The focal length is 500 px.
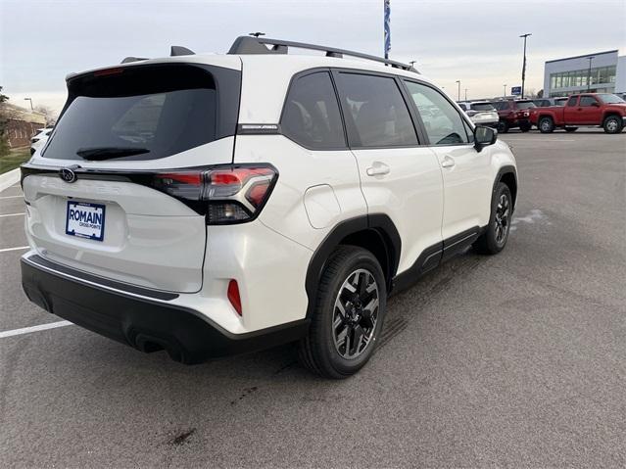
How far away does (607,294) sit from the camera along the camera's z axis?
4.22 metres

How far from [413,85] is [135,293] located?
2606 millimetres

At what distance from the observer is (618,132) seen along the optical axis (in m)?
22.6

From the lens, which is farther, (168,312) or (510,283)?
(510,283)

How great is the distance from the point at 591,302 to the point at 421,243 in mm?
1622

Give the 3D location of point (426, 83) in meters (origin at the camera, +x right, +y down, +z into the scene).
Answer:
(0.93, -1.23, 4.07)

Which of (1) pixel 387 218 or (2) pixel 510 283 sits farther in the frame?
(2) pixel 510 283

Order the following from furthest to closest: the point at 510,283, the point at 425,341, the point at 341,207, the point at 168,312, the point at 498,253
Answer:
the point at 498,253
the point at 510,283
the point at 425,341
the point at 341,207
the point at 168,312

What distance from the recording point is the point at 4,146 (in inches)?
928

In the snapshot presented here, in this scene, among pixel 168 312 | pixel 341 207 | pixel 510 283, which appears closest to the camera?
pixel 168 312

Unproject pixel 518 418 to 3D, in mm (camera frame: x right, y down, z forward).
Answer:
(1066, 954, 2587)

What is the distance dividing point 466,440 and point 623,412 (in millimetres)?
890

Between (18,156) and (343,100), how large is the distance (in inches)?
981

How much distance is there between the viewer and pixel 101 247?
256 cm

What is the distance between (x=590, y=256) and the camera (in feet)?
17.4

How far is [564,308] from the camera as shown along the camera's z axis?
3943 millimetres

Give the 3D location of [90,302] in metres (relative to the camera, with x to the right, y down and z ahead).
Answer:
(-1.14, 0.35, 2.56)

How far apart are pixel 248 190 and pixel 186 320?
646 mm

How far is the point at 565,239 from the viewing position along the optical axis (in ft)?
19.6

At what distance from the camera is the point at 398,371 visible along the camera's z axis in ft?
10.1

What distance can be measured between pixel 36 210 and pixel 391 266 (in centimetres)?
224

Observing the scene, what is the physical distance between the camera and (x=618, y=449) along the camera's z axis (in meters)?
2.33

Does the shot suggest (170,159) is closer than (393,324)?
Yes
